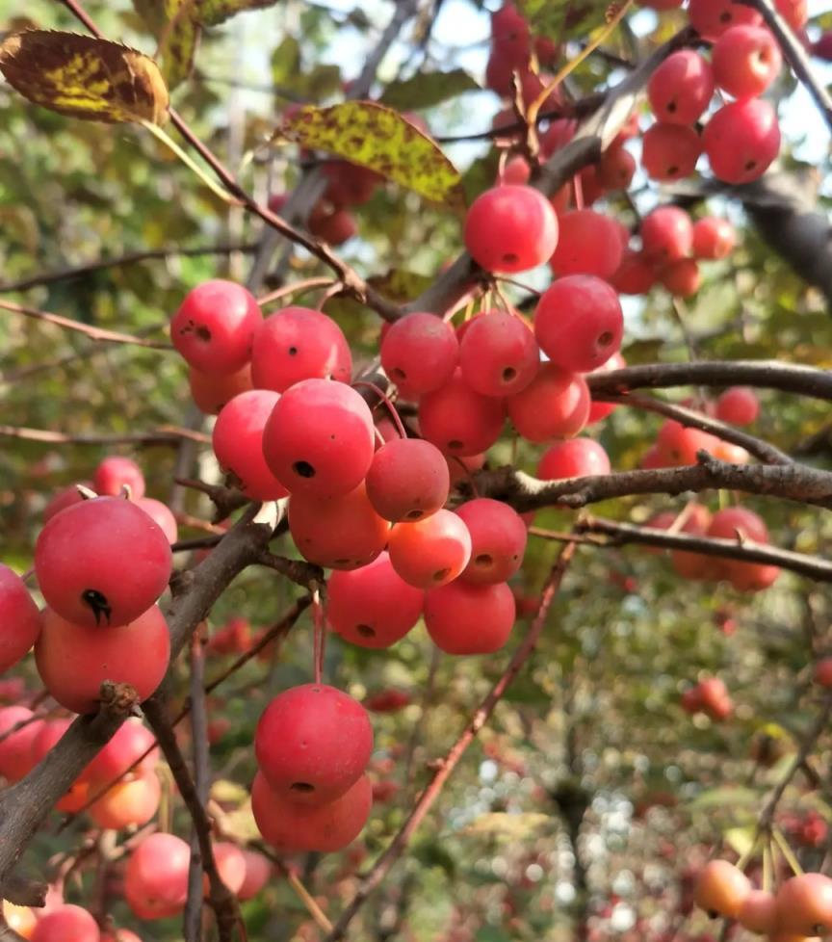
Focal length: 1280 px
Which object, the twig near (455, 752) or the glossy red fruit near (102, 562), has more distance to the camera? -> the twig
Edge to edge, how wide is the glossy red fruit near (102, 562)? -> 1.9 centimetres
